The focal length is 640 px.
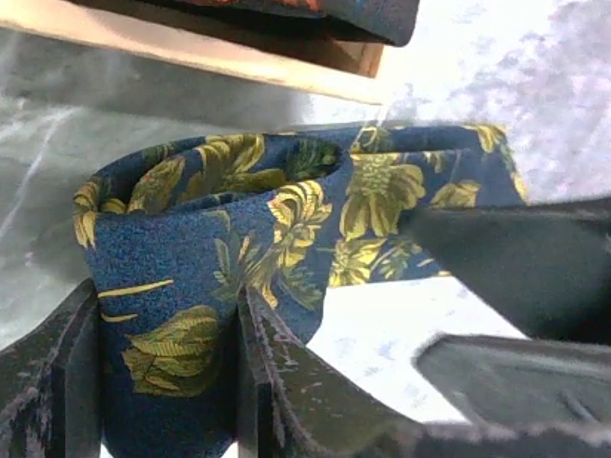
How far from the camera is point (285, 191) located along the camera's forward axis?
0.14 meters

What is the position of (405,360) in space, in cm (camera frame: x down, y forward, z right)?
(6.3, 31.7, 4.6)

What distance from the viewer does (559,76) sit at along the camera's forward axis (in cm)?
32.2

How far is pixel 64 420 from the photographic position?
0.10m

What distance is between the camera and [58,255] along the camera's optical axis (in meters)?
0.17

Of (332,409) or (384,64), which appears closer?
(332,409)

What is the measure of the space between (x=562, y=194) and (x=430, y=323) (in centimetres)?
10.9

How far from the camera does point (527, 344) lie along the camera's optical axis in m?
0.18

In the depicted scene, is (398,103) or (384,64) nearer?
(384,64)

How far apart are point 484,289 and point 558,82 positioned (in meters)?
0.13

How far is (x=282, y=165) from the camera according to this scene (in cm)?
16.4

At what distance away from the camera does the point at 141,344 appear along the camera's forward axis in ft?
0.39

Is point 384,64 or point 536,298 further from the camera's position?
point 536,298

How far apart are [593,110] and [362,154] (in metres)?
0.18

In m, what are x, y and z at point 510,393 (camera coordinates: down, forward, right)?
(0.043, 0.180, 0.053)

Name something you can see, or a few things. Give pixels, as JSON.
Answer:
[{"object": "tie", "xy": [227, 246]}]

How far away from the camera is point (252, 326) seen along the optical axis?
116 millimetres

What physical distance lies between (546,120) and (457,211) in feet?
0.37
